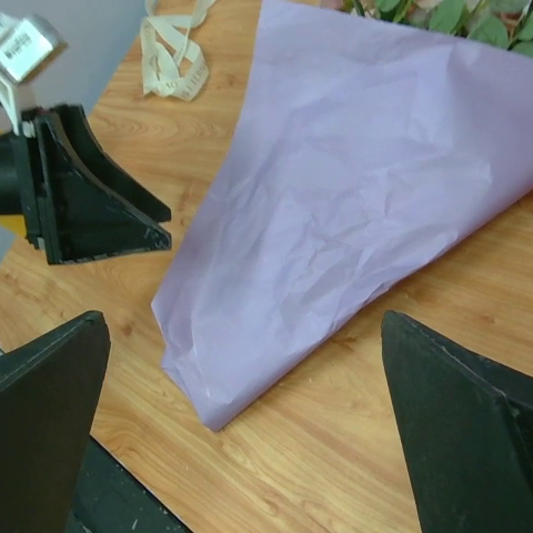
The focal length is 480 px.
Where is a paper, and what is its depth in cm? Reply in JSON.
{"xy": [408, 124], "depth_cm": 35.7}
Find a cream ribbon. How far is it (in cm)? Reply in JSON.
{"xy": [166, 83], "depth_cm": 68.8}
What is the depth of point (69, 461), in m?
0.115
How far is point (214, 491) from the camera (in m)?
0.410
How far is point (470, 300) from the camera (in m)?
0.362
